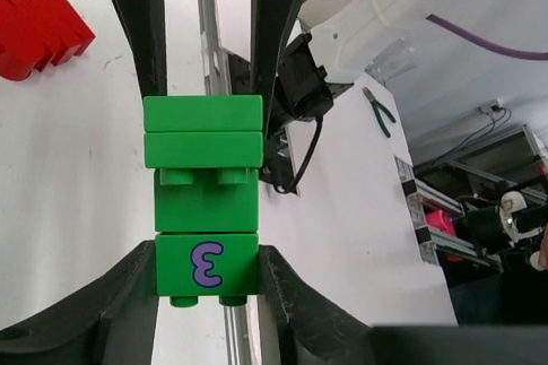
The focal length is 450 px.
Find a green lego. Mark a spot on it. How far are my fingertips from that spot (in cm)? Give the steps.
Where the fingertips would meet: pixel (208, 254), depth: about 14.9 cm
Green lego: pixel (199, 264), depth: about 13.5 cm
Forward = object depth - fingertip depth = 13.5 - 14.9 = -1.4 cm
Right of the fingertips: about -0.2 cm
Down from the fingertips: about 0.2 cm
Total distance = sqrt(forward^2 + right^2 + down^2) = sqrt((-1.4)^2 + (-0.2)^2 + 0.2^2) = 1.4 cm
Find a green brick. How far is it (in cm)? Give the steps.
Pixel: (238, 112)
Opposite edges: (144, 113), (262, 113)
Apparent span = 262 - 144 = 118 px
Real span: about 3.2 cm
Distance = focal length * real span / apparent span = 450 * 3.2 / 118 = 12.2 cm
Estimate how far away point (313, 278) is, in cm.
58.8
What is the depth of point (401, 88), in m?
1.184
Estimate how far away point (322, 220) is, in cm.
65.8
